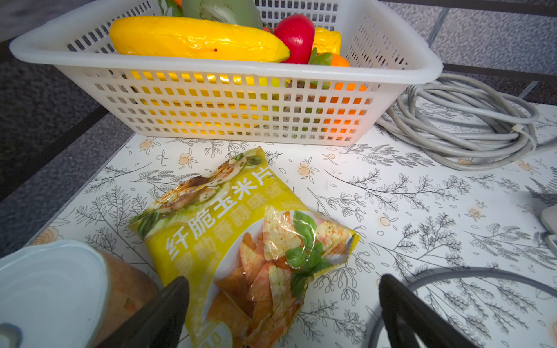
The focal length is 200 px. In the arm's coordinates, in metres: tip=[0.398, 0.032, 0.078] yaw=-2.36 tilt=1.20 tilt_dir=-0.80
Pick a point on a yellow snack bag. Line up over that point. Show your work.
Yellow snack bag: at (229, 229)
Where the gripper would land: (279, 300)
Error right in the picture ≈ -0.034 m
Error up in the picture ≈ 0.035 m
Picture right, in the arm's axes = (cos(yaw), sin(yaw)) = (cos(-2.36), sin(-2.36)) = (-0.710, -0.704)
Picture up, in the arm's axes = (-sin(yaw), cos(yaw)) = (0.704, -0.710)
Move = error right · picture right + error up · picture up = -0.034 · (-0.710, -0.704) + 0.035 · (0.704, -0.710) = (0.049, -0.001) m
New position = tip + move = (0.398, 0.032) + (0.049, -0.001) = (0.447, 0.031) m
Distance to move = √(0.049² + (-0.001)²) = 0.049 m
Lined up before the move (within 0.02 m)? 0.049 ≥ 0.02, so no
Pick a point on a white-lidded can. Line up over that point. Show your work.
White-lidded can: at (51, 289)
Where the gripper would land: (279, 300)
Error right in the picture ≈ -0.109 m
Error up in the picture ≈ -0.003 m
Picture right, in the arm's axes = (cos(yaw), sin(yaw)) = (cos(-2.36), sin(-2.36)) = (-0.710, -0.704)
Picture up, in the arm's axes = (-sin(yaw), cos(yaw)) = (0.704, -0.710)
Move = error right · picture right + error up · picture up = -0.109 · (-0.710, -0.704) + (-0.003) · (0.704, -0.710) = (0.075, 0.079) m
New position = tip + move = (0.398, 0.032) + (0.075, 0.079) = (0.473, 0.111) m
Distance to move = √(0.075² + 0.079²) = 0.109 m
Lined up before the move (within 0.02 m)? 0.109 ≥ 0.02, so no
